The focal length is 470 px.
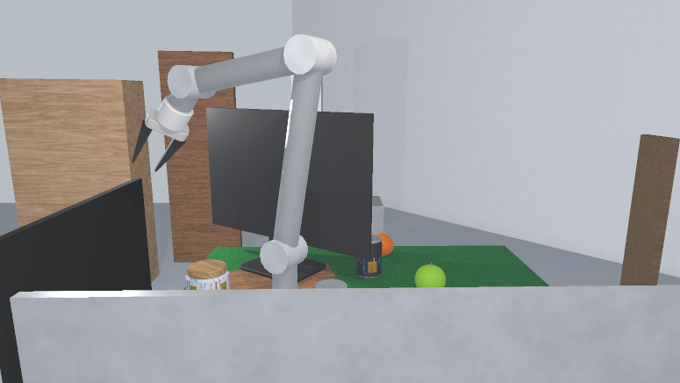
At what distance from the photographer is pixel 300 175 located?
3.295ft

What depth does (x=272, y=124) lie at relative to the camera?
4.441ft

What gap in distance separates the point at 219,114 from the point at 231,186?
0.740ft

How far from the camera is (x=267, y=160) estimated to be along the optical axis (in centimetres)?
138.9

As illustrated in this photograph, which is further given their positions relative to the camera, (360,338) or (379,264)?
(379,264)

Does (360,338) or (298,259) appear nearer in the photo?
(360,338)

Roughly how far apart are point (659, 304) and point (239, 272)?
1061mm

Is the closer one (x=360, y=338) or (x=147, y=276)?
(x=360, y=338)

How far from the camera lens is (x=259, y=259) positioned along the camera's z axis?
1.47m

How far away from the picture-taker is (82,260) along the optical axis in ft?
3.99

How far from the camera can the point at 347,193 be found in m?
1.24

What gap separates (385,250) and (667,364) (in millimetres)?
908

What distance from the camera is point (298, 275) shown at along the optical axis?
134.5 cm

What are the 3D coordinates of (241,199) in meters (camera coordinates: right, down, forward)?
(-0.306, 0.026, 1.481)

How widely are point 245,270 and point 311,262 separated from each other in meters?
0.20

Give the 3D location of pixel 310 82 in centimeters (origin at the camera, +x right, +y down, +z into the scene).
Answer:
(-6.0, -21.9, 94.8)

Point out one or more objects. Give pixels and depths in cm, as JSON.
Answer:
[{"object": "monitor", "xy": [258, 173], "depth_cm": 141.9}, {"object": "can", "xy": [374, 264], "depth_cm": 134.0}]

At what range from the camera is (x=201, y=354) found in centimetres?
64.0
